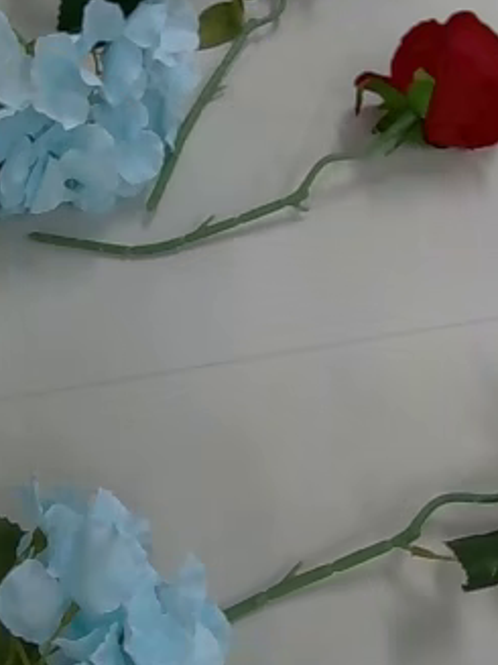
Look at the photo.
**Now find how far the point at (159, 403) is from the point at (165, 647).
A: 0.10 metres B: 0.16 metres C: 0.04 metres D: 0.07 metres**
B: 0.16 metres

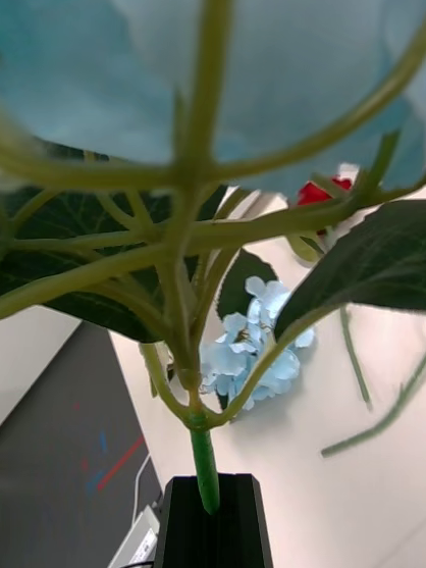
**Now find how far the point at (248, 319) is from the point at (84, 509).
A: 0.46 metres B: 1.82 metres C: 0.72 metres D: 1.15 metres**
B: 1.82 metres

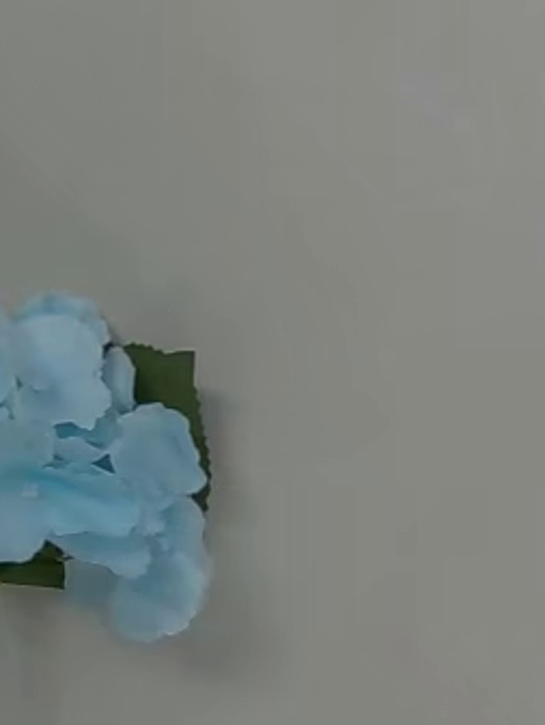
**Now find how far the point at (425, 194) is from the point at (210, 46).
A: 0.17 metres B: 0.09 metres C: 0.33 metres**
B: 0.09 metres

